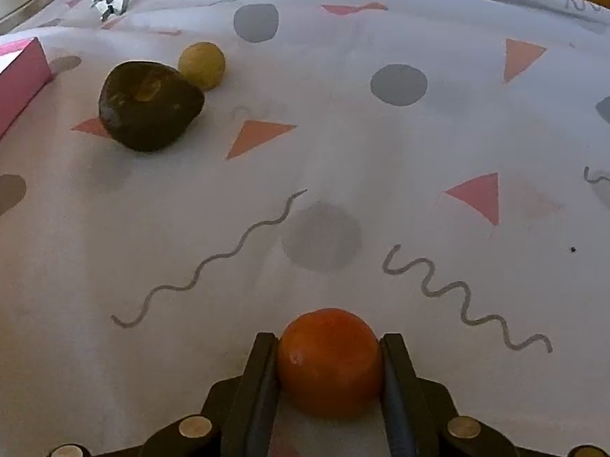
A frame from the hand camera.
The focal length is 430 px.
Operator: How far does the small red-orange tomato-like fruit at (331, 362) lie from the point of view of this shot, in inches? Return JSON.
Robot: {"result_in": 4.1}
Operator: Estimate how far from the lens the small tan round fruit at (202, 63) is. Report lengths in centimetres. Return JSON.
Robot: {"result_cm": 20.7}
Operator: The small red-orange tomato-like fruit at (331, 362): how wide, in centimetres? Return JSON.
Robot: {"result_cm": 2.7}
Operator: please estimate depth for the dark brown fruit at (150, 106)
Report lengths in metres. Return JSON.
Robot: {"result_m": 0.173}
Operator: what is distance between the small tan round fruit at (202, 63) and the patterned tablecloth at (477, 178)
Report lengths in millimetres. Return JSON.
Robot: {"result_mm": 149}
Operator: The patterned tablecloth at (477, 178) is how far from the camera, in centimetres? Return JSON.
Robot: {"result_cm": 18.1}
